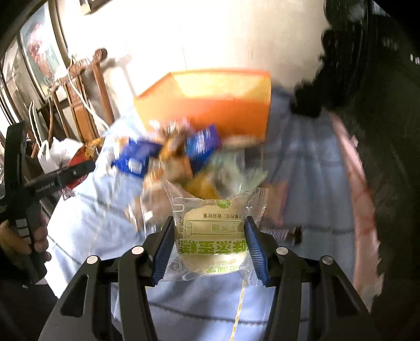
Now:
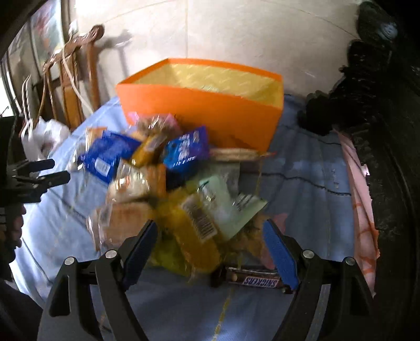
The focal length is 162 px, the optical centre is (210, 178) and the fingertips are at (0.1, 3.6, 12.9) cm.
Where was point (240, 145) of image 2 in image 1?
[243, 135]
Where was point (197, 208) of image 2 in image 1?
[217, 183]
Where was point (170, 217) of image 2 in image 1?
[198, 191]
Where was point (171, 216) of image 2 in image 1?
[199, 190]
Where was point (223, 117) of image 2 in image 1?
[226, 114]
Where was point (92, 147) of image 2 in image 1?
[123, 152]
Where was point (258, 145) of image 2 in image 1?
[257, 133]
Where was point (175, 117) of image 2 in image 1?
[188, 120]
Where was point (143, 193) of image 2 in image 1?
[175, 177]
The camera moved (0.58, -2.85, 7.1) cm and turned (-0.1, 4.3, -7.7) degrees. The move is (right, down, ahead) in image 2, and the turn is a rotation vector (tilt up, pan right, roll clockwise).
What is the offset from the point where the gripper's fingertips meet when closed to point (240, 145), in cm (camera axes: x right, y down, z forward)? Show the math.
In image 1: (243, 135)
Lens distortion: small
With the camera's turn undone = (243, 135) rotated by (0.1, -4.3, 7.7) degrees = (236, 139)
Shift in y = 139 − 145 = -6 px, too small to triangulate
Depth by eye ≈ 28.6 cm
Right of the camera ≈ 5.5 cm
Down from the camera ≈ -5.9 cm
From the fingertips = (right, down, depth) − fingertips = (5.5, -5.9, 28.6) − (0.1, 3.6, 12.9) = (5.4, -9.5, 15.7) cm
Would the fingertips close on that exact spot? no
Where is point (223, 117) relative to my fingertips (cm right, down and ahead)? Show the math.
In image 1: (226, 114)
Lens distortion: small
With the camera's turn undone = (226, 114) rotated by (0.1, -4.3, 7.7) degrees = (222, 116)
Shift in x = 222 − 223 = -1 px, too small to triangulate
Depth by eye ≈ 25.0 cm
Right of the camera ≈ 2.0 cm
Down from the camera ≈ -9.9 cm
From the fingertips = (right, down, depth) − fingertips = (2.0, -9.9, 25.0) − (0.1, 3.6, 12.9) = (1.9, -13.5, 12.1) cm
Would the fingertips close on that exact spot? no
